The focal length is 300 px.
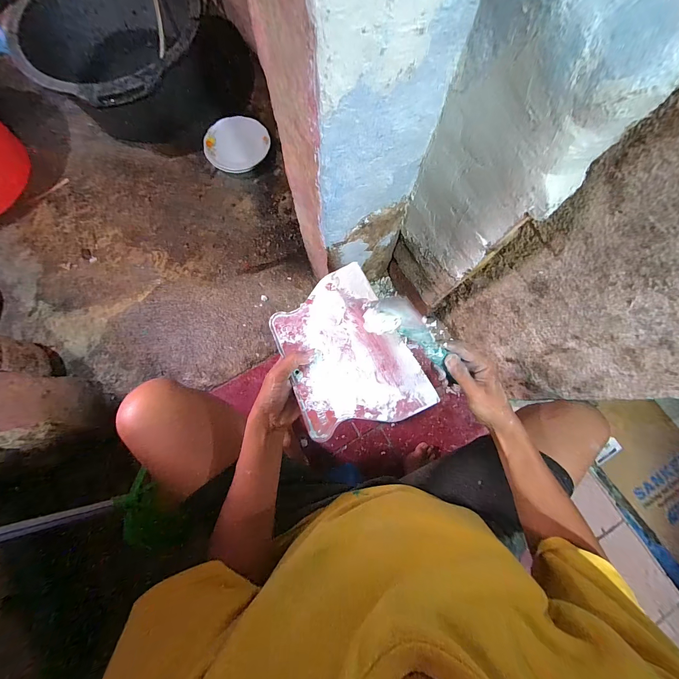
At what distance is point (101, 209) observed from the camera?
0.94 m

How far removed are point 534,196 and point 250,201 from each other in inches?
33.33

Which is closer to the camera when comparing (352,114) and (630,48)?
(630,48)

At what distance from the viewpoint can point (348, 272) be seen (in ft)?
1.33

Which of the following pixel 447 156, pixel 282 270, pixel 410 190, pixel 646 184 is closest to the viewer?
pixel 646 184

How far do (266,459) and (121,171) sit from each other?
110.8cm

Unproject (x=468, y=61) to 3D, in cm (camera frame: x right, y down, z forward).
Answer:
(13.7, -29.5, 32.0)

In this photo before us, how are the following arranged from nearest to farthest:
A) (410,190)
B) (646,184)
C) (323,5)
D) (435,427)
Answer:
(323,5)
(646,184)
(410,190)
(435,427)

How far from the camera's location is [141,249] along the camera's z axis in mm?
905

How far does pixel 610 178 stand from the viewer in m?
0.31

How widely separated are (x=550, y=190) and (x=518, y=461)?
1.047ft

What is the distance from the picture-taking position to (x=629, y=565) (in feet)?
2.43

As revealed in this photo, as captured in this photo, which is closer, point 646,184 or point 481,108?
point 646,184

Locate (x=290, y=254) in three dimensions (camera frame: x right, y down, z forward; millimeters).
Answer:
(-145, -250, 892)

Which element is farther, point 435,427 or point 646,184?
point 435,427

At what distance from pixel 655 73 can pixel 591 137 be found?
0.05 m

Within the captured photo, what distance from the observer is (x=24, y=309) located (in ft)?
2.78

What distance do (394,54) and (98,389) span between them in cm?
90.0

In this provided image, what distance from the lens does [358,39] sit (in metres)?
0.24

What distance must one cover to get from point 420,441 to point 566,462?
314 millimetres

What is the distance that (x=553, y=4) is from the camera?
236mm

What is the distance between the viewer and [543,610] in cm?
23.8

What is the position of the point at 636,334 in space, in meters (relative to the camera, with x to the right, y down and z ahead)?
(0.365, -0.007, 0.370)
